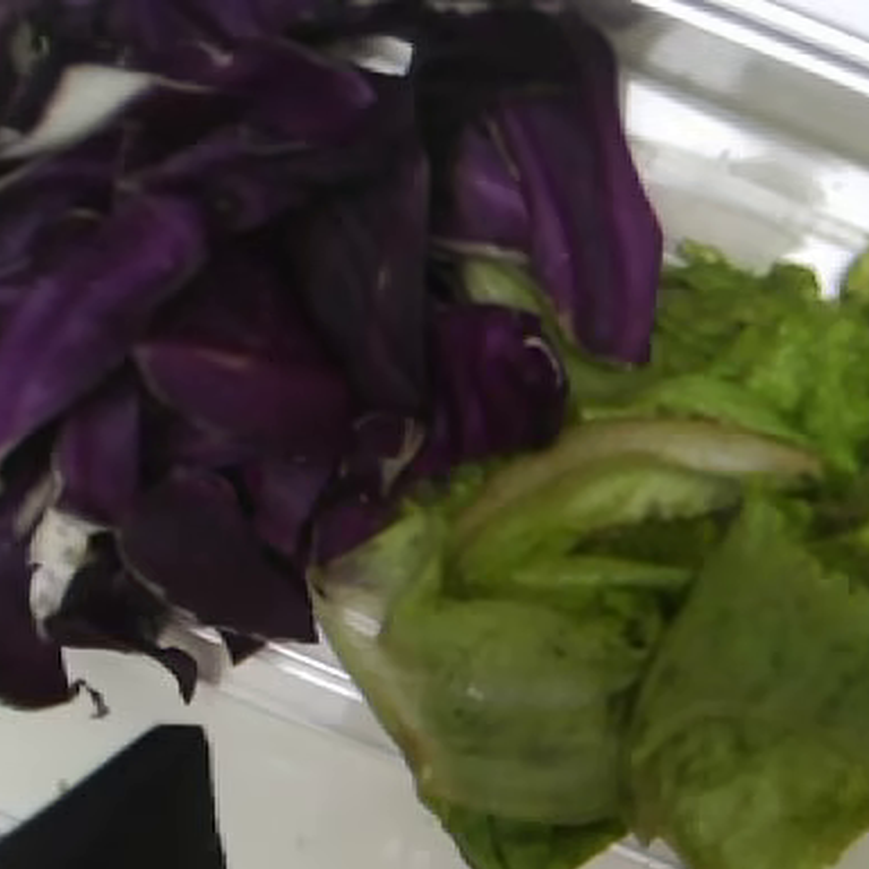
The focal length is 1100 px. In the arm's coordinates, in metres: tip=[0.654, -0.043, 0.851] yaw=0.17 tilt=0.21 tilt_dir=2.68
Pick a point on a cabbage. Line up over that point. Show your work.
Cabbage: pixel (177, 340)
Going straight down, the gripper lands at: (603, 686)
Error right in the image ≈ -0.057 m
Error up in the image ≈ 0.046 m
Image right, in the arm's axes = (cos(yaw), sin(yaw)) = (cos(0.17), sin(0.17)) = (0.986, 0.169)
Image up, in the arm's axes = (-sin(yaw), cos(yaw)) = (-0.169, 0.986)
Move = error right × image right + error up × image up = -0.057 × (0.986, 0.169) + 0.046 × (-0.169, 0.986) = (-0.064, 0.036) m
New position = tip + move = (0.654, -0.043) + (-0.064, 0.036) = (0.590, -0.007) m
Length of the move = √((-0.064)² + 0.036²) = 0.073 m
Lined up to begin with (within 0.02 m)? 0.073 ≥ 0.02, so no
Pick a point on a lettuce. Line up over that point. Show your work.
Lettuce: pixel (741, 657)
Going straight down, the gripper lands at: (603, 686)
Error right in the image ≈ 0.018 m
Error up in the image ≈ 0.008 m
Image right, in the arm's axes = (cos(yaw), sin(yaw)) = (cos(0.17), sin(0.17)) = (0.986, 0.169)
Image up, in the arm's axes = (-sin(yaw), cos(yaw)) = (-0.169, 0.986)
Move = error right × image right + error up × image up = 0.018 × (0.986, 0.169) + 0.008 × (-0.169, 0.986) = (0.016, 0.011) m
New position = tip + move = (0.654, -0.043) + (0.016, 0.011) = (0.670, -0.032) m
Length of the move = √(0.016² + 0.011²) = 0.019 m
Lined up to begin with (within 0.02 m)? 0.019 < 0.02, so yes
